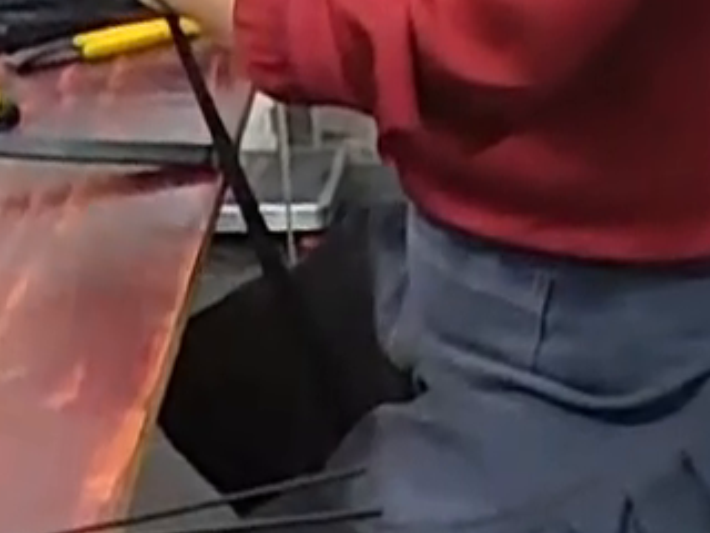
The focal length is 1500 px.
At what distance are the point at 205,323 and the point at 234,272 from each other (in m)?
0.047

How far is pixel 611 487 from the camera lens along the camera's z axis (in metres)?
0.847

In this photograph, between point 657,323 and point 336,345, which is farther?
point 336,345

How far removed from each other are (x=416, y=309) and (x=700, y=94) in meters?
0.248

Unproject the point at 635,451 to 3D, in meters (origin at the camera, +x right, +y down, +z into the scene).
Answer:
(0.155, 0.103, 0.852)

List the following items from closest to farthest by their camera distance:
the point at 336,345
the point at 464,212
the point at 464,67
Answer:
the point at 464,67 → the point at 464,212 → the point at 336,345

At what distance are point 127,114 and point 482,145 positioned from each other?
1.330 feet

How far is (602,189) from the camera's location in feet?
2.727

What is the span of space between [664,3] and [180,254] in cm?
28.7

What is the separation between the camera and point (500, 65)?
0.705 meters

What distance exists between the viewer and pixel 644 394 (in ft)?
2.807

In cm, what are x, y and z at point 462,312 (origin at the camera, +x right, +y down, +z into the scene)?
(6.5, 2.8, 92.3)

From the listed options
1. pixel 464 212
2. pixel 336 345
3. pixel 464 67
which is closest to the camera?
pixel 464 67

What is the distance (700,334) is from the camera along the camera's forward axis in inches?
33.18

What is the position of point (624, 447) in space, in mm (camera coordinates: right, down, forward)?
(150, 101, 854)

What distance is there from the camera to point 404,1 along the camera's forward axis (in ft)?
2.196

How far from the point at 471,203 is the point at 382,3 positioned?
0.202m

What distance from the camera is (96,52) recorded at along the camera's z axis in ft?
3.922

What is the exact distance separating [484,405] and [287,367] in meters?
0.338

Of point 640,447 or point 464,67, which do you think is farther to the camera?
point 640,447

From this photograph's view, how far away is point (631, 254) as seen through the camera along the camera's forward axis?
833 millimetres

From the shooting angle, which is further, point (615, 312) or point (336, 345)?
point (336, 345)

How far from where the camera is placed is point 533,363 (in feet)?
2.893
